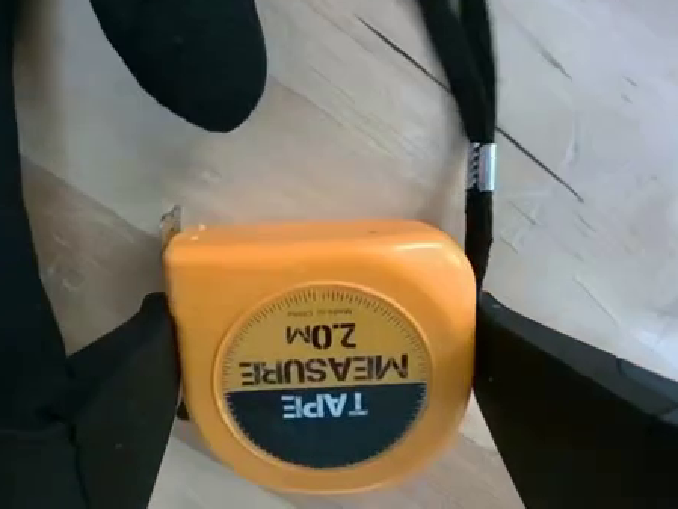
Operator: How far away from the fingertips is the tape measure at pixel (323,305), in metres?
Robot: 0.021 metres
